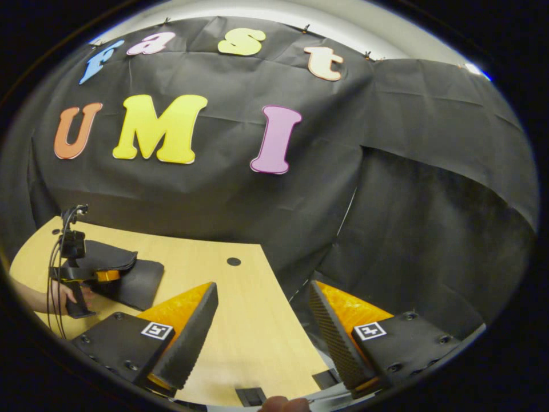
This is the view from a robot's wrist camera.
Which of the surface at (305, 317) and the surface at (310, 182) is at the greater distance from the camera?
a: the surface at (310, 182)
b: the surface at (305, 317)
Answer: b
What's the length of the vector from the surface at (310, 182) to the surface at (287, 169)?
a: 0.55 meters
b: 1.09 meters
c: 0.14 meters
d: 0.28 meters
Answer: c
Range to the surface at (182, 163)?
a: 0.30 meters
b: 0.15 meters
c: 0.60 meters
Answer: c
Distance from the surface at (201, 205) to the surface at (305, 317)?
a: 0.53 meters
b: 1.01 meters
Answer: b
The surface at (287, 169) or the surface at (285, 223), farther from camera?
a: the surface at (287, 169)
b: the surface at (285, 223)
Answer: b
